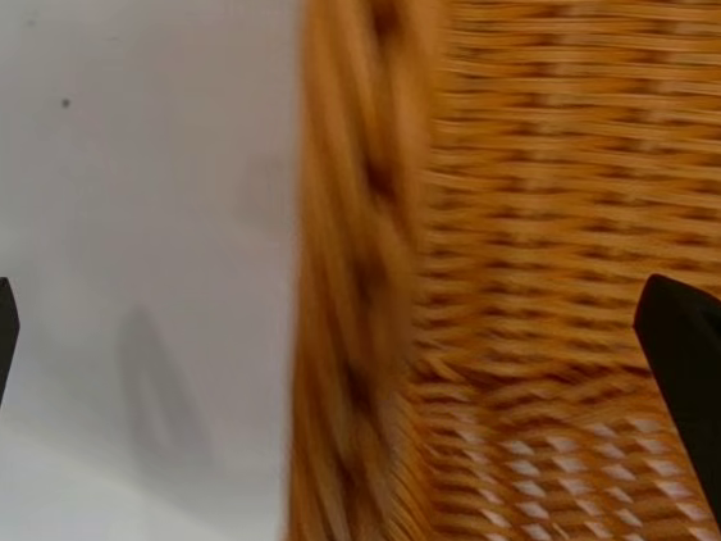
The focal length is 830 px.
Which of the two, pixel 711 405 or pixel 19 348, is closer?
pixel 711 405

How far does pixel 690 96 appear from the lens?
0.184 metres

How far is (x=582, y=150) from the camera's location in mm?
183

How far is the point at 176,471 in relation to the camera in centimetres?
19.6

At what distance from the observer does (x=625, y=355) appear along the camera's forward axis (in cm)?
19.9

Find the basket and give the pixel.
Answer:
(357, 380)

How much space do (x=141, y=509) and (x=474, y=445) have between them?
0.271 feet

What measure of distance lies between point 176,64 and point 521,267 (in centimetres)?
8.6

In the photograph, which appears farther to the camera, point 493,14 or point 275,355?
point 275,355

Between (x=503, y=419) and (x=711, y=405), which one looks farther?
(x=503, y=419)

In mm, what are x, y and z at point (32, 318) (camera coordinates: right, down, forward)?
(-71, 10, 172)

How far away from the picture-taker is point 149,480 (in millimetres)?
194

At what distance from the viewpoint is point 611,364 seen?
0.656 feet

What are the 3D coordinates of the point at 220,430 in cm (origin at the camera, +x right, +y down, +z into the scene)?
(-3.4, 3.9, 19.6)

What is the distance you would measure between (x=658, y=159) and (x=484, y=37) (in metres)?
0.047

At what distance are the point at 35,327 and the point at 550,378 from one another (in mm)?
118

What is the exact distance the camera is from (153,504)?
197mm

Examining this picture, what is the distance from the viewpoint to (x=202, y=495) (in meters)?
0.201
